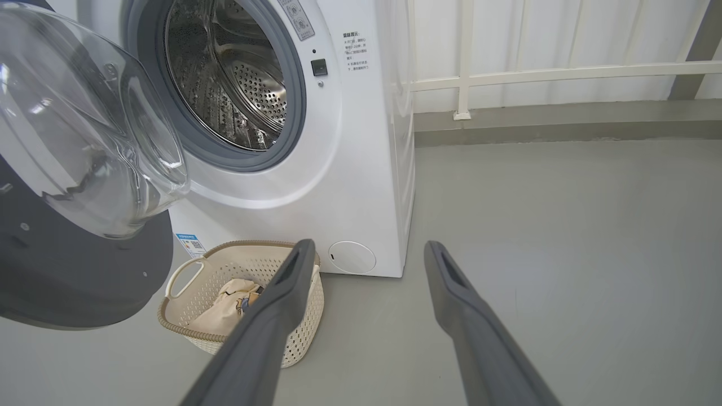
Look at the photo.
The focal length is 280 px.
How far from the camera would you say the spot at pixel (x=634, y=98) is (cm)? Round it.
107
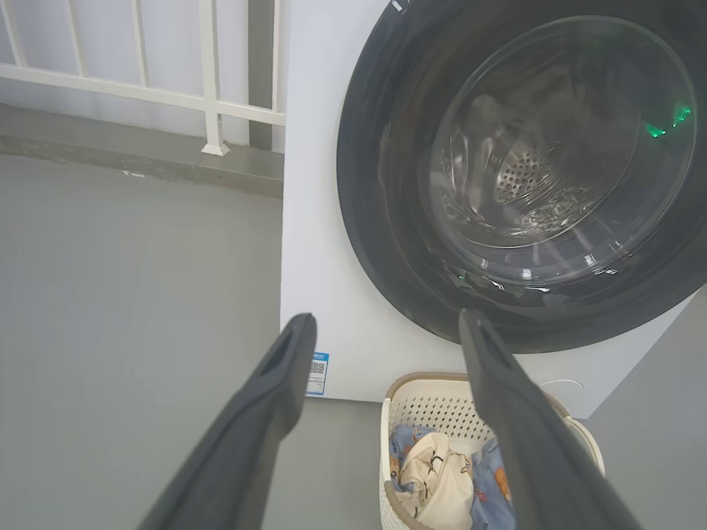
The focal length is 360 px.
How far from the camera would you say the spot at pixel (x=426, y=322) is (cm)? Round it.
47
